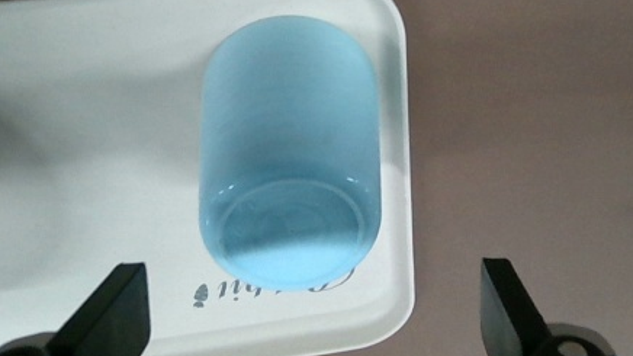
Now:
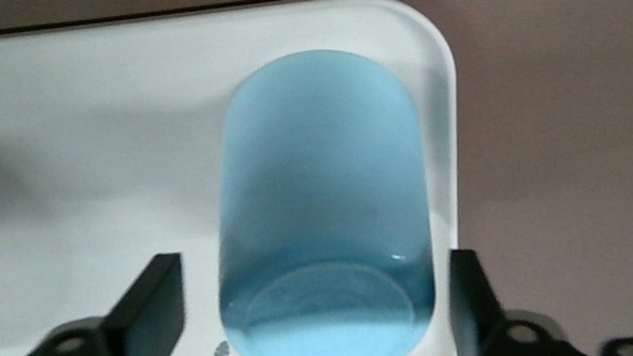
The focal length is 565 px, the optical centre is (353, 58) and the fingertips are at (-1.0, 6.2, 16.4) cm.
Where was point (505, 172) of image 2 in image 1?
[452, 126]
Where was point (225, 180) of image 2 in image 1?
[204, 124]
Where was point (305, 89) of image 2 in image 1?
[274, 46]
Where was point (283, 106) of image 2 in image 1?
[255, 60]
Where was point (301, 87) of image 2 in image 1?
[270, 45]
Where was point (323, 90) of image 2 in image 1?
[289, 47]
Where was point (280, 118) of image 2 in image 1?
[252, 69]
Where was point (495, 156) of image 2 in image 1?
[443, 112]
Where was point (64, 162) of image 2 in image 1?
[60, 116]
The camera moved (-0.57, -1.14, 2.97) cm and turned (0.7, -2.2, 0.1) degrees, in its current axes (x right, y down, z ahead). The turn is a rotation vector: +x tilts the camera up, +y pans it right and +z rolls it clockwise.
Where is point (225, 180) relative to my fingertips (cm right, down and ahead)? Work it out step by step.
Match in image 1: (204, 124)
Lens distortion: small
Without the rotation = (204, 124) rotated by (-0.7, 2.2, -0.1) degrees = (227, 131)
Parallax in y = 131 - 180 = -49 px
Pixels from centre = 131 - 58 = 73 px
Depth = (focal length * move down - pixels from centre * move ahead) / parallax = (565 * (-1.14) - 73 * 2.97) / (-49) = (-644.1 - 216.81) / (-49) = -860.91 / (-49) = 17.6 cm
Right of the camera = (x - centre x) * depth / focal length = (225 - 353) * 17.6 / 565 = -4.0 cm
Down from the camera = (y - centre y) * depth / focal length = (180 - 58) * 17.6 / 565 = 3.8 cm
From the fingertips = (right, down, depth) - fingertips = (-4.0, 3.8, 17.6) - (-1.0, 6.2, 16.4) = (-3.0, -2.4, 1.2) cm
If I closed now, would that point be between the fingertips? no
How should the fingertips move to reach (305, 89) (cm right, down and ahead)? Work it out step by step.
Match in image 1: (274, 46)
Lens distortion: small
Without the rotation = (274, 46) rotated by (-0.7, 2.2, -0.1) degrees = (296, 53)
Parallax in y = 53 - 89 = -36 px
Pixels from centre = 53 - 58 = -5 px
Depth = (focal length * move down - pixels from centre * move ahead) / parallax = (565 * (-1.14) - (-5) * 2.97) / (-36) = (-644.1 - (-14.85)) / (-36) = -629.25 / (-36) = 17.5 cm
Right of the camera = (x - centre x) * depth / focal length = (305 - 353) * 17.5 / 565 = -1.5 cm
Down from the camera = (y - centre y) * depth / focal length = (89 - 58) * 17.5 / 565 = 1.0 cm
From the fingertips = (right, down, depth) - fingertips = (-1.5, 1.0, 17.5) - (-1.0, 6.2, 16.4) = (-0.5, -5.2, 1.1) cm
If I closed now, would that point be between the fingertips? no
